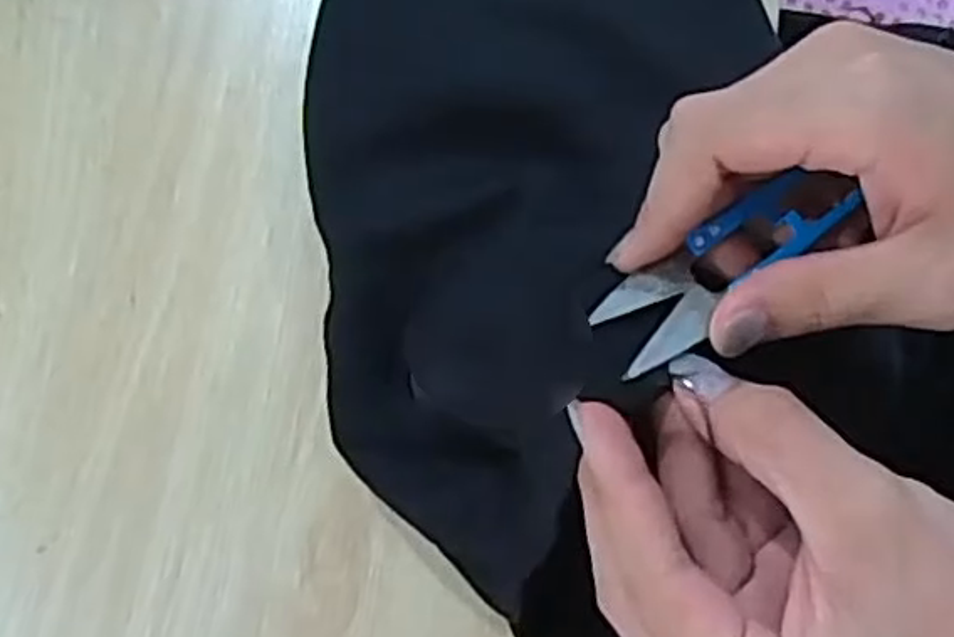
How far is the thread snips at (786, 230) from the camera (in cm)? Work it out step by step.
Opposite edges: (622, 378), (863, 206)
Actual span ~ 9.0 cm
Span in the image = sqrt((863 - 622)**2 + (378 - 206)**2) = 296 px
Focal length ~ 1030 px
Distance = focal length * actual span / span in the image = 1030 * 9.0 / 296 = 31.3 cm
